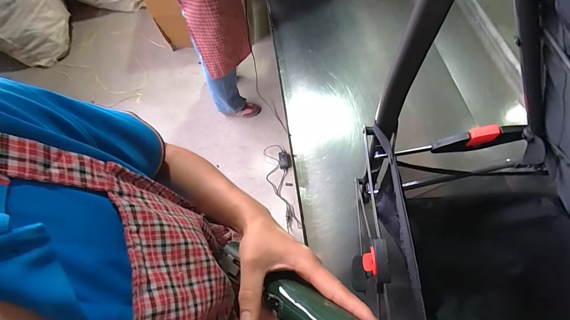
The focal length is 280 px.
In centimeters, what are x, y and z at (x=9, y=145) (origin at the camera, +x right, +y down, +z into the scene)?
(-17.9, -0.9, 18.2)

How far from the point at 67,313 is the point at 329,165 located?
0.68m

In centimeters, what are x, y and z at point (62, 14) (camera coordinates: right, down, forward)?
(-132.9, -87.1, 167.0)

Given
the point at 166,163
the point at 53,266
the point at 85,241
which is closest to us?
the point at 53,266

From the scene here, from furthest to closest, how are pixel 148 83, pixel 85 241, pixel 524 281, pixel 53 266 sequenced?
pixel 148 83 > pixel 524 281 > pixel 85 241 > pixel 53 266

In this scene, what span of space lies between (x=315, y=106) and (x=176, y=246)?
0.69 meters

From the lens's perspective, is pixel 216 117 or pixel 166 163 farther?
pixel 216 117

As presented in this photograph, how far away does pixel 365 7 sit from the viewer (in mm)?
1103

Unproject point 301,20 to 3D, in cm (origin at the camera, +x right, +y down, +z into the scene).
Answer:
(5.9, -50.8, 102.0)

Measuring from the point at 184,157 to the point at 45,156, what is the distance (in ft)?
0.66

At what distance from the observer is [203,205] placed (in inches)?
14.52

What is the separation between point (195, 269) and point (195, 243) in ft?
0.08

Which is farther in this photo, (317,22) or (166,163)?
(317,22)

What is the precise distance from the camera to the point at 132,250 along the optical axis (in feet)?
0.69

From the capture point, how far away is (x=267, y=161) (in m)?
1.57

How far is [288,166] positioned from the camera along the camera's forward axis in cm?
155.2

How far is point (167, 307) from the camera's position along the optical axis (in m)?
0.21

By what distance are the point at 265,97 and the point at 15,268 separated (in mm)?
1604

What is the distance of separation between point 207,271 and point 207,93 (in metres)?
1.68

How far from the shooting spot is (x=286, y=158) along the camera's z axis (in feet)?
5.13

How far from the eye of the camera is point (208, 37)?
114.5 centimetres

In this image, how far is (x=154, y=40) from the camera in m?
1.81

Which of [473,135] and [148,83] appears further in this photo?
[148,83]
